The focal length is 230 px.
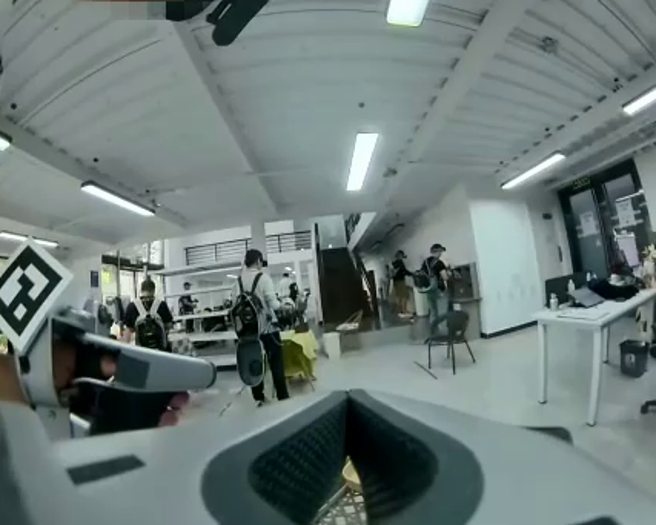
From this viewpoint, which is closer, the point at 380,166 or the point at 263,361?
the point at 263,361

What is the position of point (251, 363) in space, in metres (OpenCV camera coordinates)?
(-0.764, 0.974, 2.111)

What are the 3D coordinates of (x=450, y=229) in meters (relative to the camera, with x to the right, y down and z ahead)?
(2.308, -0.649, 4.015)

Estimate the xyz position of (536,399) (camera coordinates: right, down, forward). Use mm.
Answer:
(1739, 1146, 1307)

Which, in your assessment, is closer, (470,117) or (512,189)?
(470,117)

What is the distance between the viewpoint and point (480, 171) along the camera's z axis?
132.10 inches

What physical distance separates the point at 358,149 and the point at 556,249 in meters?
4.33

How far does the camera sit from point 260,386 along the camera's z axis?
2.26m

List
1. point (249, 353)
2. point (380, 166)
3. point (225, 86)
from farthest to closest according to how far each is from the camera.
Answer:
point (380, 166)
point (249, 353)
point (225, 86)

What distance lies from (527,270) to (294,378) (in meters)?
4.28

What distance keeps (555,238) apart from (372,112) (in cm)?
423.0

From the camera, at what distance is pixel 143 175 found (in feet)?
8.43

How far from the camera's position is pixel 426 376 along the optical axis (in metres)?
2.37

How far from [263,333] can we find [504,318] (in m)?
3.72

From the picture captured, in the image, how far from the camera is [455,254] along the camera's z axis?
3936 millimetres

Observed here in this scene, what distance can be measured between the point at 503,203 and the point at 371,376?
372.8 centimetres

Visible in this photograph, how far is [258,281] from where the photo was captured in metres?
2.29

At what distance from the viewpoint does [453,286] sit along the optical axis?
3863 millimetres

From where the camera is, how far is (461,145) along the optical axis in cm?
272.9

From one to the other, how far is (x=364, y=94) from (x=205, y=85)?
4.513 feet

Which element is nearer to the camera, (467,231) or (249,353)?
(249,353)

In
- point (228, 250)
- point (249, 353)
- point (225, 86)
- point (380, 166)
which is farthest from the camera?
point (228, 250)

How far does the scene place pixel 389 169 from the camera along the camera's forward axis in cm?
273.3
